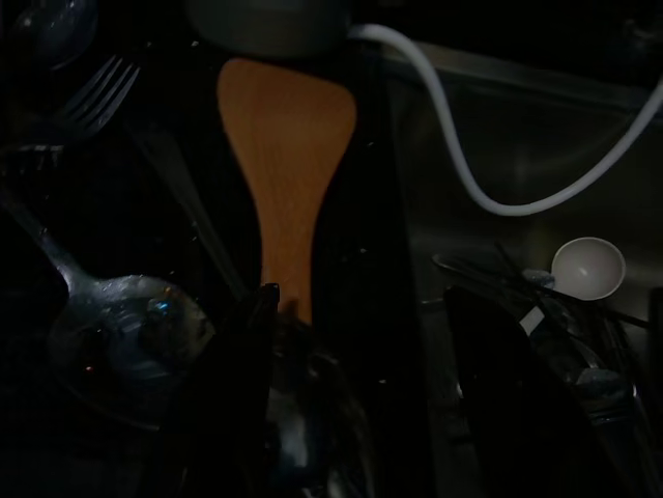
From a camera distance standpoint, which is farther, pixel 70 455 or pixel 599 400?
pixel 599 400

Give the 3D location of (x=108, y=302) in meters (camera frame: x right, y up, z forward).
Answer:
(-0.075, -0.018, 0.138)

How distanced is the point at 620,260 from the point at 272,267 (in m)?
0.474

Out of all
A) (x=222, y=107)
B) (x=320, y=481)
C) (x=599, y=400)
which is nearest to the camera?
(x=320, y=481)

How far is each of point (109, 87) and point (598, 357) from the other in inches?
19.14

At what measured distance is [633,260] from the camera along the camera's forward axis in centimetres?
51.0

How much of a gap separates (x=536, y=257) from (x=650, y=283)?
14.8cm

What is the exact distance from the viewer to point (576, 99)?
373 millimetres

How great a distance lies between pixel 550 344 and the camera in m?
0.430

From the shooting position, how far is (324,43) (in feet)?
0.842

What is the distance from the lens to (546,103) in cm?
37.5

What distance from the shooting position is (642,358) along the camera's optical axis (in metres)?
0.441

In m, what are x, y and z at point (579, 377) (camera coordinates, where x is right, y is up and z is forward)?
(0.245, -0.124, 0.399)

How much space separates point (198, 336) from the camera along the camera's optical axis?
0.137 meters

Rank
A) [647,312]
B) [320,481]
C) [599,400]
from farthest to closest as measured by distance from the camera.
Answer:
[647,312] → [599,400] → [320,481]

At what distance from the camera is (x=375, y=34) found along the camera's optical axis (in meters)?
0.288

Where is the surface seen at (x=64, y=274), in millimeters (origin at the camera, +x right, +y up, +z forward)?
(-92, -8, 142)

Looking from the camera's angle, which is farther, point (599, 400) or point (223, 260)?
point (599, 400)

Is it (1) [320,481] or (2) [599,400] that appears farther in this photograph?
(2) [599,400]

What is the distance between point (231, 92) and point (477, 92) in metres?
0.241

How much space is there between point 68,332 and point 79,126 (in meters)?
0.100

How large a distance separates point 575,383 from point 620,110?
26.1 centimetres

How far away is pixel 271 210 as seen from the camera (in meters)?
0.171
